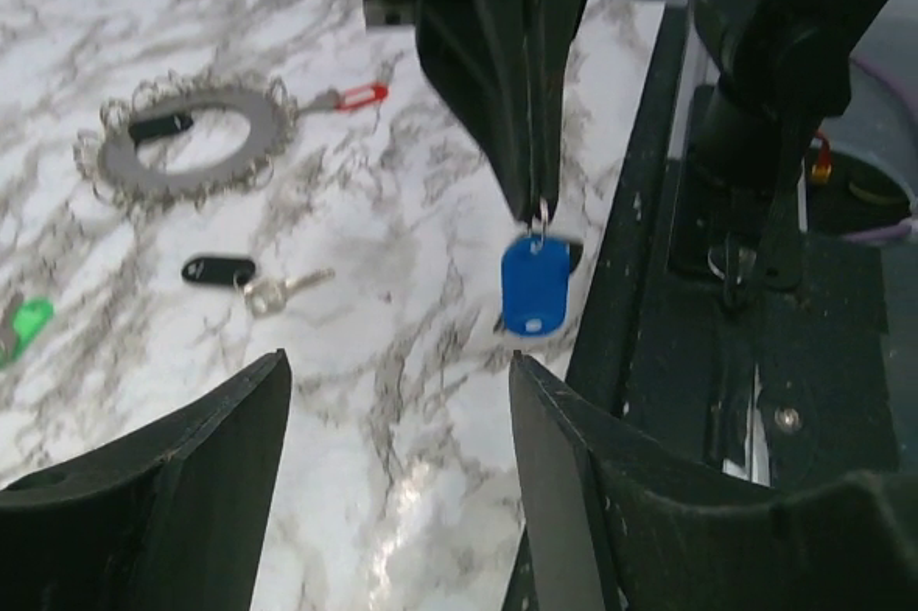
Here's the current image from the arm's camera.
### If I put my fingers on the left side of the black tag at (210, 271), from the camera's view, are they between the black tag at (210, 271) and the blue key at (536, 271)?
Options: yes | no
no

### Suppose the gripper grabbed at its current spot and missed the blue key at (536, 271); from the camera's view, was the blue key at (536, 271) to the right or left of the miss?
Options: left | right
right

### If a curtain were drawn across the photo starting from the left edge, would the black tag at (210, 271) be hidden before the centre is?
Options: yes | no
yes

